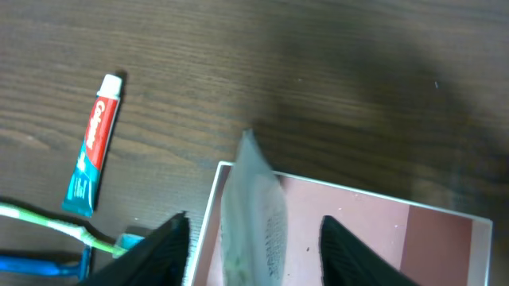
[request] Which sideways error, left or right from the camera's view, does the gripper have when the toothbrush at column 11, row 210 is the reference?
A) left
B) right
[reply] B)
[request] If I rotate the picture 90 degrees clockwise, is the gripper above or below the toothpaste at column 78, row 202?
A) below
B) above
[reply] A)
